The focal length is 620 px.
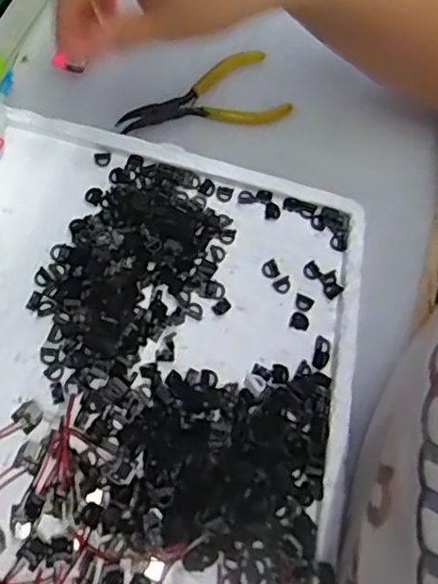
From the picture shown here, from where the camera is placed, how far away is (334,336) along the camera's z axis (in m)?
0.370

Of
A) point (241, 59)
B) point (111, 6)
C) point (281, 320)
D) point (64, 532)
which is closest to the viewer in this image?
point (111, 6)

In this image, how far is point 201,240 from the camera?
0.366m

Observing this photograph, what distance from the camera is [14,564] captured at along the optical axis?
316 millimetres

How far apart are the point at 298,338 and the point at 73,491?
0.141m

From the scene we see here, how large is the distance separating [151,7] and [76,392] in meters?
0.199

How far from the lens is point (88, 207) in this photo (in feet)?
1.179

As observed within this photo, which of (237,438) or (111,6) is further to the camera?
(237,438)

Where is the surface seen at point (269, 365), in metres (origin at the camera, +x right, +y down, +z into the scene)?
(0.027, 0.037, 0.362)

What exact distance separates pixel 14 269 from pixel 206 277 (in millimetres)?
108

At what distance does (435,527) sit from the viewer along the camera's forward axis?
10.08 inches

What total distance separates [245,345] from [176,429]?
0.194 ft

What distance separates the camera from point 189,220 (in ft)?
1.201

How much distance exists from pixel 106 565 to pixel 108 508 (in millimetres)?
23

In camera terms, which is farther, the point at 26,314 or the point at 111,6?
the point at 26,314

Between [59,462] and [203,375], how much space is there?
0.084m

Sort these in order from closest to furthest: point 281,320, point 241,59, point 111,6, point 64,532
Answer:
point 111,6, point 64,532, point 281,320, point 241,59

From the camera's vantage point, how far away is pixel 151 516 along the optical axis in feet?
1.089

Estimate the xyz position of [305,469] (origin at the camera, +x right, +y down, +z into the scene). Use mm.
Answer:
(42, 85, 350)

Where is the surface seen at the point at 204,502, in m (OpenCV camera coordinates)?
(-0.009, 0.097, 0.334)

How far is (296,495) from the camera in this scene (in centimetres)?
34.8

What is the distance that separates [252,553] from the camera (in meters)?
0.342

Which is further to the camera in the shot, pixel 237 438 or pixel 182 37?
pixel 237 438
